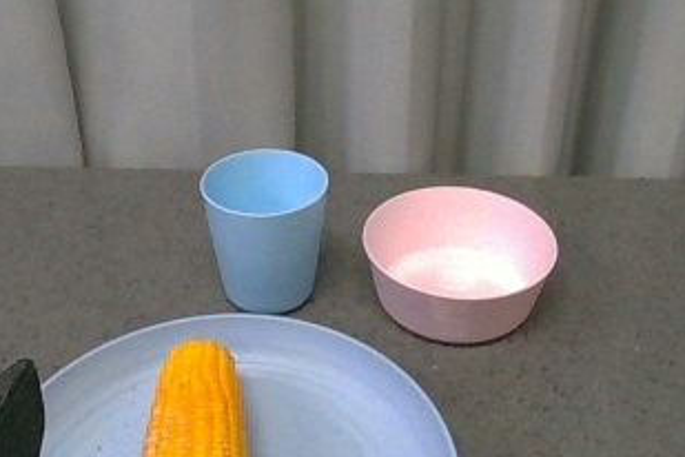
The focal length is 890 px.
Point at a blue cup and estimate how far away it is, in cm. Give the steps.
Location: (262, 196)
Opposite edges: (211, 230), (320, 230)
Apparent size = 320 - 211 = 109 px
True size: about 6.4 cm
Distance from the camera = focal length * true size / apparent size = 890 * 6.4 / 109 = 52.3 cm
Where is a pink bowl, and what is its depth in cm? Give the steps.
Location: (459, 256)
Opposite edges: (371, 265), (553, 265)
Apparent size = 553 - 371 = 182 px
True size: about 11.2 cm
Distance from the camera = focal length * true size / apparent size = 890 * 11.2 / 182 = 54.8 cm
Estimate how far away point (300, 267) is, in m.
0.54
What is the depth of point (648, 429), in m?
0.47
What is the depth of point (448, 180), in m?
0.71
